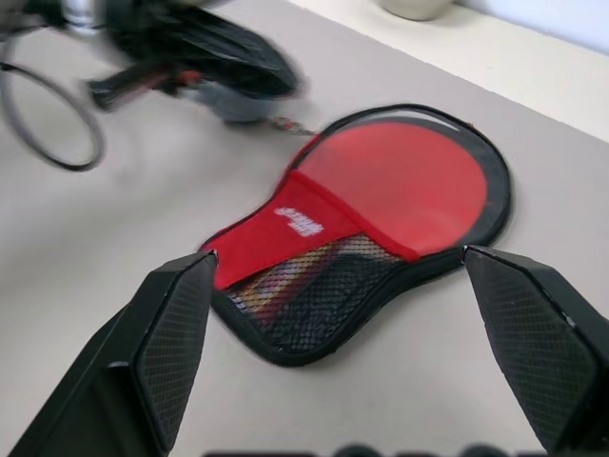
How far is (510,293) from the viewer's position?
0.271ft

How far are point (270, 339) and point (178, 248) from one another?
10.7cm

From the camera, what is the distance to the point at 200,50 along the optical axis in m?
0.202

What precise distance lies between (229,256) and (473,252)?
17.3 centimetres

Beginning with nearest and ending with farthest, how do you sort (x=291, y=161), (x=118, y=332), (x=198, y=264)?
1. (x=118, y=332)
2. (x=198, y=264)
3. (x=291, y=161)

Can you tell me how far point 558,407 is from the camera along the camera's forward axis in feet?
0.218

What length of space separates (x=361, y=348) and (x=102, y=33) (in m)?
0.241

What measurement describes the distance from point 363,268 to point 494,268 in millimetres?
152

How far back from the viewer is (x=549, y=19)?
1.687 feet

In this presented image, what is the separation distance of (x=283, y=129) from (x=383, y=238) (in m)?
0.160

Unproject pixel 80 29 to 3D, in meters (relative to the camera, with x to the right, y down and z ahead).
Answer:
(-0.130, -0.119, 0.221)

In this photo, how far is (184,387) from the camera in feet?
0.256

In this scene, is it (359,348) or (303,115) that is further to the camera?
(303,115)

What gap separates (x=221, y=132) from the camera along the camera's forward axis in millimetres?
354

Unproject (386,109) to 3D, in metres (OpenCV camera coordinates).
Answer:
(0.083, -0.114, 0.356)

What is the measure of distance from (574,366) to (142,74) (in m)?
0.225

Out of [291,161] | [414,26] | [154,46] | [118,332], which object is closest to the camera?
[118,332]

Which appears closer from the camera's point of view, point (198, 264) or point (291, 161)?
point (198, 264)

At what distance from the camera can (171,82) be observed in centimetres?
22.5

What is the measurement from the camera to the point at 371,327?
0.776ft

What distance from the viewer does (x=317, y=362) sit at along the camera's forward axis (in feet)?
0.734

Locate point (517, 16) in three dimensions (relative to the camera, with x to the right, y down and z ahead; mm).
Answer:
(316, -308, 537)

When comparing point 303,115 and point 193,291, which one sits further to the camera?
point 303,115
